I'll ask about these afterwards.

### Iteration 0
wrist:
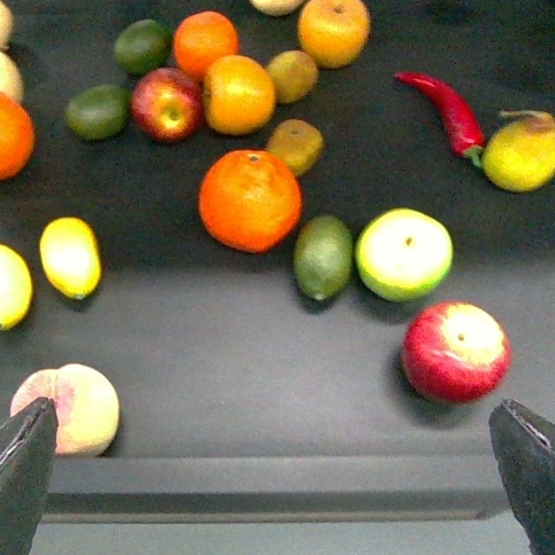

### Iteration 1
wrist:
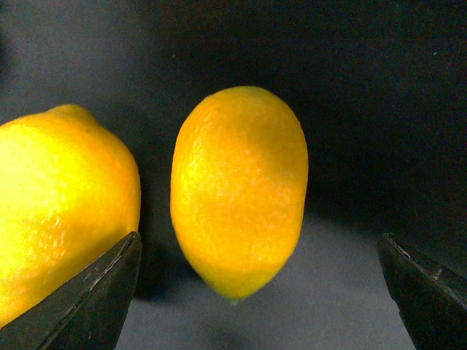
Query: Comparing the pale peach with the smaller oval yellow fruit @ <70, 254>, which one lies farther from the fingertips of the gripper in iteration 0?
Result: the smaller oval yellow fruit
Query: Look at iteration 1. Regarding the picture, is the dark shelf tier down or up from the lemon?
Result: up
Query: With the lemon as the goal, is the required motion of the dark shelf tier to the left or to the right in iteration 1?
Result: left
